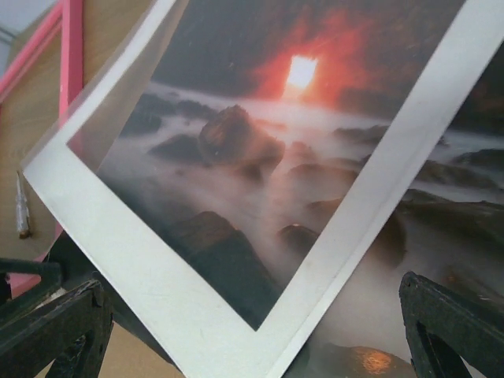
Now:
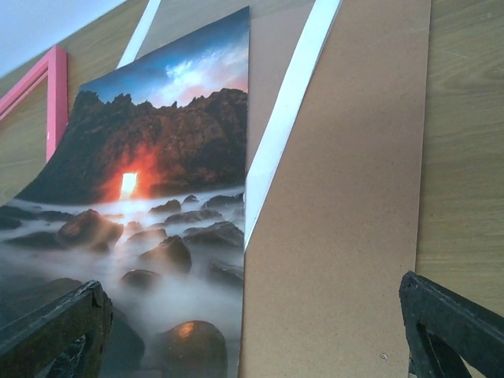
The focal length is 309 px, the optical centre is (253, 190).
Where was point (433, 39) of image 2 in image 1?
out of view
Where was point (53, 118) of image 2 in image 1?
[67, 68]
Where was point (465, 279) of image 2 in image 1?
out of view
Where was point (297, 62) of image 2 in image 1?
out of view
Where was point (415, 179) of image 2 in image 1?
out of view
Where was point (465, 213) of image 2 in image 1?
out of view
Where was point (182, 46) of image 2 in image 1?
out of view
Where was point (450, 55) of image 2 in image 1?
out of view
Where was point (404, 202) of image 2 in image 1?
out of view
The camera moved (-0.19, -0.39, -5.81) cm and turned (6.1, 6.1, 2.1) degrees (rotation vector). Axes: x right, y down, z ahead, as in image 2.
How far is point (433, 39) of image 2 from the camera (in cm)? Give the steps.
Same point in image 1: out of view, so can't triangulate
Estimated depth ≈ 22.5 cm
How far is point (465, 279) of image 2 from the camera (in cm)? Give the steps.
Same point in image 1: out of view, so can't triangulate
Estimated depth ≈ 17.6 cm
